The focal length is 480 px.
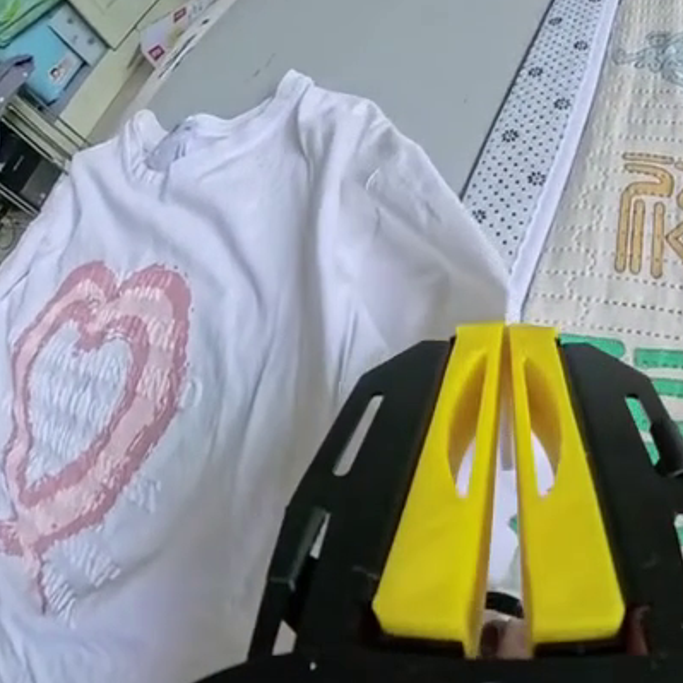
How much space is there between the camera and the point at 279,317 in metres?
0.410

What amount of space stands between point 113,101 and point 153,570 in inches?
121.42

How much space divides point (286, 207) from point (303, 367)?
16.1cm

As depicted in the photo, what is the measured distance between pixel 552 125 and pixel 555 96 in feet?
0.116

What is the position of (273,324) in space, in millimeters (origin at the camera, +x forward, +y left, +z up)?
(413, 58, 14)

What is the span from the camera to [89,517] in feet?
1.460

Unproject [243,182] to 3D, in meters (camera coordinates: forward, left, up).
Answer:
(0.497, 0.107, 0.161)

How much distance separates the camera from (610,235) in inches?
11.65

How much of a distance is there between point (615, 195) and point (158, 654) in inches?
20.75

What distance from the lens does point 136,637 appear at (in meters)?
0.382

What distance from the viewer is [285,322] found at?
1.330 ft

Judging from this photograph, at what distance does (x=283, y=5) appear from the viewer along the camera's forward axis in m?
0.666

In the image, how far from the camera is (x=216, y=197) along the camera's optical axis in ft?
1.664

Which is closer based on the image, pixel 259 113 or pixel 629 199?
pixel 629 199

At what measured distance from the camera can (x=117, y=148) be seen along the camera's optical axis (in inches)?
26.18

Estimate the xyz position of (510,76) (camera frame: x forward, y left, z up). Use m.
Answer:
(0.392, -0.142, 0.249)

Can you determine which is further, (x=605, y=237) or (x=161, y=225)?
(x=161, y=225)

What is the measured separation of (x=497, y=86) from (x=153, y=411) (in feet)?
1.426

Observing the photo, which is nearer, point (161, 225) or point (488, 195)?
point (488, 195)

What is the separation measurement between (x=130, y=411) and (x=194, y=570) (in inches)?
6.60

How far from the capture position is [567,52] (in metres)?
0.371
